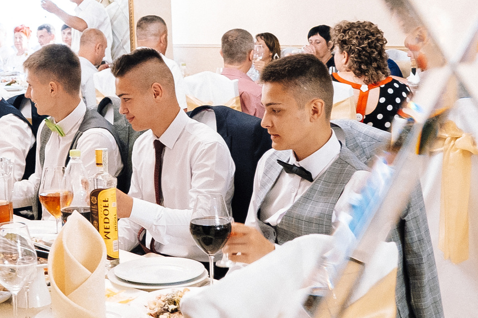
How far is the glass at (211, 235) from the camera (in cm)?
213.2
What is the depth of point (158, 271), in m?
2.184
